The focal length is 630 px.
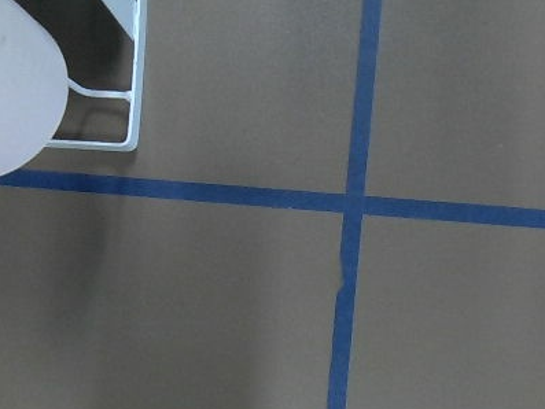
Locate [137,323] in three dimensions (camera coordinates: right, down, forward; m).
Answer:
(-0.071, 0.063, 0.332)

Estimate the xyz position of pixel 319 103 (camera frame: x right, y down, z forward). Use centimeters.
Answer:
(2.4, -5.3, 33.7)

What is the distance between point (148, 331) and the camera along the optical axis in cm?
33.1

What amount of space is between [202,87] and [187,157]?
0.038 metres

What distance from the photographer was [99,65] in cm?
34.6

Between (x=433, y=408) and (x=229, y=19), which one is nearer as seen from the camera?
(x=433, y=408)

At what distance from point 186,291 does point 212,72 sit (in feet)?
0.383

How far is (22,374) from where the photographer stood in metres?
0.333

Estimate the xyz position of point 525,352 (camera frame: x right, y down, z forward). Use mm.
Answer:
(129, 75, 317)

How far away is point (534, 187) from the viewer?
0.325m

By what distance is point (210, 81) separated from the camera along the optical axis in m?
0.341

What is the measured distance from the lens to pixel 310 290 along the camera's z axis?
1.075ft

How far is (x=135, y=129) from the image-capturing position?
33.9cm

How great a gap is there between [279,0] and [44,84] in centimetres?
14.6

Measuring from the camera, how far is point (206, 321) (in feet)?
1.081

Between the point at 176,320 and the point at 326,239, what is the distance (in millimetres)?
89

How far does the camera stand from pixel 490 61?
33.3 centimetres

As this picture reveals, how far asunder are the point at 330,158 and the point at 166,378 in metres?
0.143

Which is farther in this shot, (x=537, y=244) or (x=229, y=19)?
(x=229, y=19)

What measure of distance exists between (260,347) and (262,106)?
127 mm
